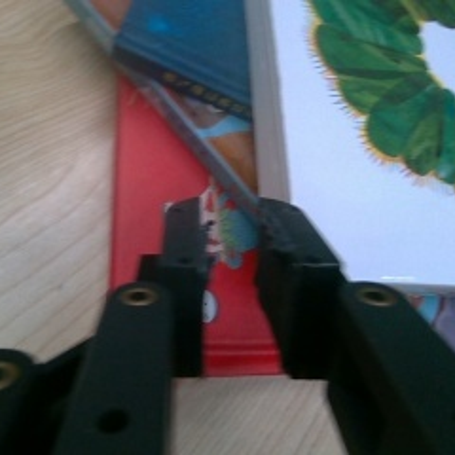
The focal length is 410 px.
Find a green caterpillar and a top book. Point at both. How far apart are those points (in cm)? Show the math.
Green caterpillar: pixel (442, 133), depth ≈ 11.8 cm
Top book: pixel (179, 42), depth ≈ 13.2 cm
Difference in the image plane ≈ 8.3 cm
Depth difference = 13.2 − 11.8 = 1.4 cm
Straight-line distance = √(difference in the image plane² + depth difference²) = √(8.3² + 1.4²) = 8.4 cm
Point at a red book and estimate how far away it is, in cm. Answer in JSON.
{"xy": [163, 177], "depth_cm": 13.5}
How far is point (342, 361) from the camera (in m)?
0.071
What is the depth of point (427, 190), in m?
0.106
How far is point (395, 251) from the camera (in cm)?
9.7
